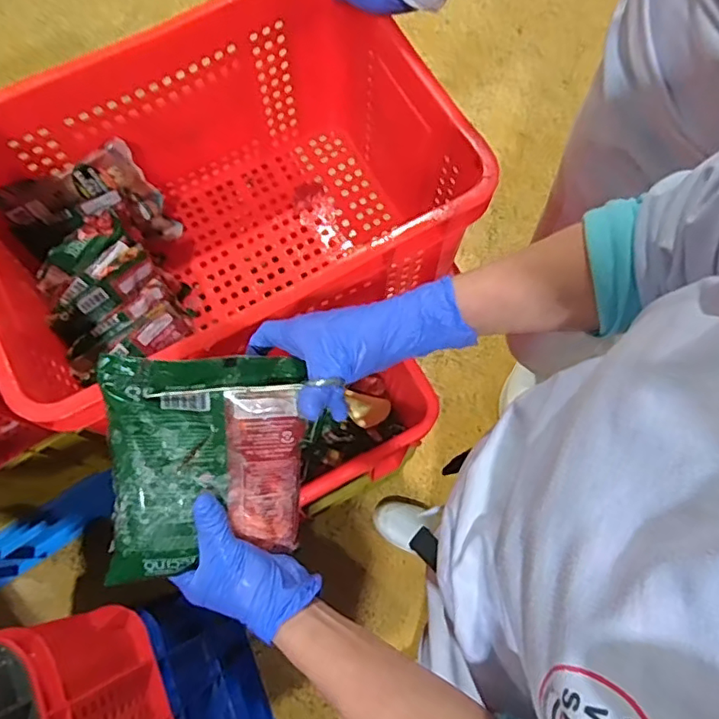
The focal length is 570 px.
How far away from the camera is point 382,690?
1.117ft

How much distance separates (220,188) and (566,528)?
0.74 meters

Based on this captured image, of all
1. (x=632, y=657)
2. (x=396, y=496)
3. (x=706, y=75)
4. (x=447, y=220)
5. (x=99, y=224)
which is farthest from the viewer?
(x=396, y=496)

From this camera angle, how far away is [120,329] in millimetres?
658

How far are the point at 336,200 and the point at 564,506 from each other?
670 millimetres

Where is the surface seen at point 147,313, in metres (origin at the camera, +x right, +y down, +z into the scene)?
(-0.249, -0.053, 0.670)

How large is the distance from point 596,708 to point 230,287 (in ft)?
2.26

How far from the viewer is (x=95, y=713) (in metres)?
0.52

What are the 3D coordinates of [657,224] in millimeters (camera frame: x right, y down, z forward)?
(171, -77, 334)

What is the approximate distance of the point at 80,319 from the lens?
659mm

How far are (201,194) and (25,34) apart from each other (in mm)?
1111

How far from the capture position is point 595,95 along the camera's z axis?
0.59 meters

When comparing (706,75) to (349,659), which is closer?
(349,659)

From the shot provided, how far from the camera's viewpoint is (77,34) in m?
1.53

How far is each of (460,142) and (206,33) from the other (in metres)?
0.31

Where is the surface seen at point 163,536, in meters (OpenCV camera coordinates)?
(-0.133, 0.121, 0.379)

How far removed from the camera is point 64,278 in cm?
66.9

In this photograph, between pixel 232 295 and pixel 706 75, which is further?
pixel 232 295

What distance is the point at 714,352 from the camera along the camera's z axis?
0.726ft

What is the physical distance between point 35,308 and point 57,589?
0.77m

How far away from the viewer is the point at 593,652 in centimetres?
21.4

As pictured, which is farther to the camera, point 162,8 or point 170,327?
point 162,8

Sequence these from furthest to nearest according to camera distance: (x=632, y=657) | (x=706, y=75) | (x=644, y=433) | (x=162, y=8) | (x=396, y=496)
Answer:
(x=162, y=8) → (x=396, y=496) → (x=706, y=75) → (x=644, y=433) → (x=632, y=657)
